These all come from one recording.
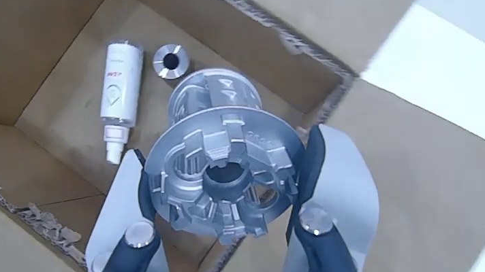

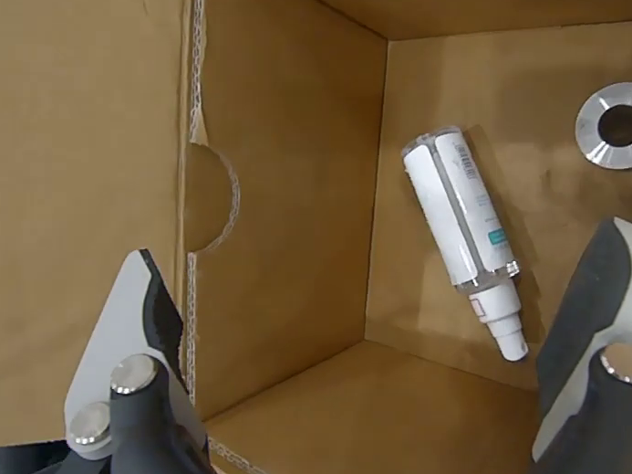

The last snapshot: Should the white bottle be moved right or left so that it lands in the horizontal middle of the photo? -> left
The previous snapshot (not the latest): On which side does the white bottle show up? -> left
